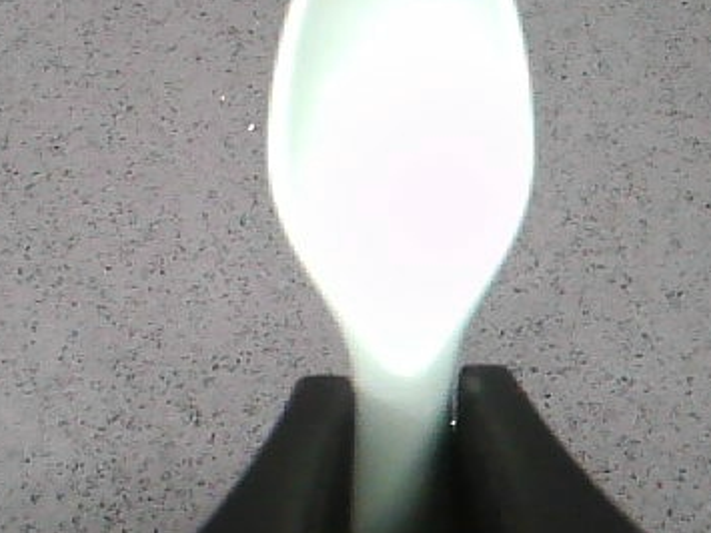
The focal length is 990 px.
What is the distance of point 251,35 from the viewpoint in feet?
1.482

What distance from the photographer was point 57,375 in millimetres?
376

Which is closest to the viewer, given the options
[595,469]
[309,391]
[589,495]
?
[589,495]

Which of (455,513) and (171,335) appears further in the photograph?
(171,335)

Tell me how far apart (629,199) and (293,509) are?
0.358 meters

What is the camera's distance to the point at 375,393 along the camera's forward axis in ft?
0.375

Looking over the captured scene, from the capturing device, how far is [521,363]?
1.259 feet

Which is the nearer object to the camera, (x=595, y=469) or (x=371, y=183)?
(x=371, y=183)

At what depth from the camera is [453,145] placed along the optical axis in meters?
0.123

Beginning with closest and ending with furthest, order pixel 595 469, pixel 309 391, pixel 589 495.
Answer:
pixel 589 495 < pixel 309 391 < pixel 595 469

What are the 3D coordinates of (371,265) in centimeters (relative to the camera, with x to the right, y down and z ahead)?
(0.2, 0.0, 12.1)

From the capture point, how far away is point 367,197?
124 mm

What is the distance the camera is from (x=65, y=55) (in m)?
0.442

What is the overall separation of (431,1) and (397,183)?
2.3cm

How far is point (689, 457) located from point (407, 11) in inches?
11.53

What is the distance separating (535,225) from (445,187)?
0.969 ft

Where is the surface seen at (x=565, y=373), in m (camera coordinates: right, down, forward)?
(0.081, 0.041, 0.383)

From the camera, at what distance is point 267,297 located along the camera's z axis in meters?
0.392

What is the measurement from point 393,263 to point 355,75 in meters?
0.025

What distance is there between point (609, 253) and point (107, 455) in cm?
21.2

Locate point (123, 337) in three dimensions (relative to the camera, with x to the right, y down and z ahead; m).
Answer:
(-0.088, 0.027, 0.383)

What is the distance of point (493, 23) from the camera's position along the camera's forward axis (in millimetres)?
119

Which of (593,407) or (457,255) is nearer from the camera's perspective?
(457,255)
